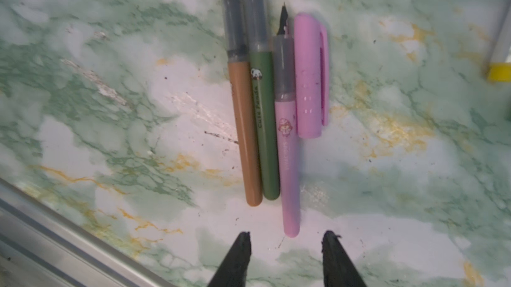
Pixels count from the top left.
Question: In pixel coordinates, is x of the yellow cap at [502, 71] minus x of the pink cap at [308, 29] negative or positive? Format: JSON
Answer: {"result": "positive"}

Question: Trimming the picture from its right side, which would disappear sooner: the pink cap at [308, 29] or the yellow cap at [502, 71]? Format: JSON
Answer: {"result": "the yellow cap"}

